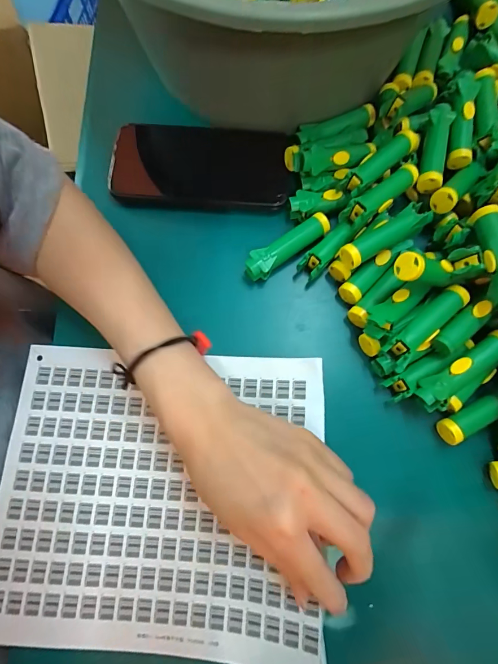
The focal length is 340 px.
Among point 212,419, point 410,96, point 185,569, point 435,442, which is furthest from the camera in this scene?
point 410,96

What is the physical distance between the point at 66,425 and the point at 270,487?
17.9 cm

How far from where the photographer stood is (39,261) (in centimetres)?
24.1

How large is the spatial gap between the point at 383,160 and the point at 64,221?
25.7 centimetres

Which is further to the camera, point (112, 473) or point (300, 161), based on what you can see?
point (300, 161)

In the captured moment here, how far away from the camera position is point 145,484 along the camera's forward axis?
260mm

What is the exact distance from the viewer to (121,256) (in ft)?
0.826

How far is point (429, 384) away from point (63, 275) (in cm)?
27.8

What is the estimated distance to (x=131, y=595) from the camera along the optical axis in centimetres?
24.0

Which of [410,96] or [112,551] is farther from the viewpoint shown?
[410,96]

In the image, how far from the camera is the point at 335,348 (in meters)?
0.315

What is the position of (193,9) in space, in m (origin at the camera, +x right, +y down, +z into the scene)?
(-0.032, -0.186, 0.205)

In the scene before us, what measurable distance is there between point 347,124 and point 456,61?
13.4 centimetres

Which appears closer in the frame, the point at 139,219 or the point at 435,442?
the point at 435,442

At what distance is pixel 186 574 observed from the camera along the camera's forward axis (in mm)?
244

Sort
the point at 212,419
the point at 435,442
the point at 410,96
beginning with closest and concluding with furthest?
1. the point at 212,419
2. the point at 435,442
3. the point at 410,96

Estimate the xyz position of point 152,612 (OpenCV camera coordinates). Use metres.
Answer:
(-0.068, 0.198, 0.238)

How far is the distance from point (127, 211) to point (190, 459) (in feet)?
0.787

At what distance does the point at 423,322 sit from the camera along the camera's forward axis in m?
0.258

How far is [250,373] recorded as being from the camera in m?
0.278

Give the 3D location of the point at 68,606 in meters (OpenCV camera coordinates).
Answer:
(-0.127, 0.193, 0.239)

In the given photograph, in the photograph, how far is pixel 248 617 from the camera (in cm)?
23.1

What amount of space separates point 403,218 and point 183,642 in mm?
353
